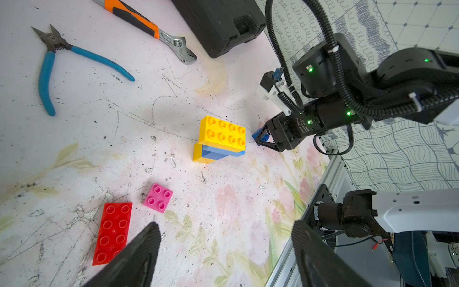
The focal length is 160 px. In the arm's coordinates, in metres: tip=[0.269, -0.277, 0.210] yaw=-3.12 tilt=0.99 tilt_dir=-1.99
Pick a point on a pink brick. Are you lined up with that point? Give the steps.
Pink brick: at (158, 198)
Going straight down, the gripper lands at: (158, 218)
Offset right in the picture ≈ -0.008 m
Offset up in the picture ≈ 0.026 m
Picture right, in the arm's axes = (cos(yaw), sin(yaw)) = (cos(-3.12), sin(-3.12)) = (-1.000, -0.022)
Picture up, in the arm's axes = (-sin(yaw), cos(yaw)) = (0.022, -1.000)
Move = offset right × picture right + offset up × picture up = -0.008 × (-1.000, -0.022) + 0.026 × (0.022, -1.000) = (0.009, -0.026) m
New position = tip + move = (0.269, -0.277) + (0.009, -0.026) = (0.278, -0.303) m
Distance to move = √(0.009² + (-0.026)²) = 0.028 m
Lined up (within 0.02 m)? 0.028 ≥ 0.02, so no
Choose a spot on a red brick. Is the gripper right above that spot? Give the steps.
Red brick: at (113, 233)
Going straight down, the gripper lands at: (158, 218)
Offset right in the picture ≈ -0.055 m
Offset up in the picture ≈ -0.014 m
Picture right, in the arm's axes = (cos(yaw), sin(yaw)) = (cos(-3.12), sin(-3.12)) = (-1.000, -0.022)
Picture up, in the arm's axes = (-sin(yaw), cos(yaw)) = (0.022, -1.000)
Move = offset right × picture right + offset up × picture up = -0.055 × (-1.000, -0.022) + (-0.014) × (0.022, -1.000) = (0.055, 0.015) m
New position = tip + move = (0.269, -0.277) + (0.055, 0.015) = (0.324, -0.262) m
Distance to move = √(0.055² + 0.015²) = 0.057 m
Lined up (within 0.02 m)? 0.057 ≥ 0.02, so no
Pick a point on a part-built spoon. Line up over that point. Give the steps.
Part-built spoon: at (222, 139)
Going straight down, the gripper lands at: (158, 218)
Offset right in the picture ≈ 0.041 m
Offset up in the picture ≈ 0.090 m
Picture right, in the arm's axes = (cos(yaw), sin(yaw)) = (cos(-3.12), sin(-3.12)) = (-1.000, -0.022)
Picture up, in the arm's axes = (-sin(yaw), cos(yaw)) = (0.022, -1.000)
Move = offset right × picture right + offset up × picture up = 0.041 × (-1.000, -0.022) + 0.090 × (0.022, -1.000) = (-0.039, -0.091) m
New position = tip + move = (0.269, -0.277) + (-0.039, -0.091) = (0.230, -0.368) m
Distance to move = √((-0.039)² + (-0.091)²) = 0.099 m
Lined up before moving (within 0.02 m)? 0.099 ≥ 0.02, so no
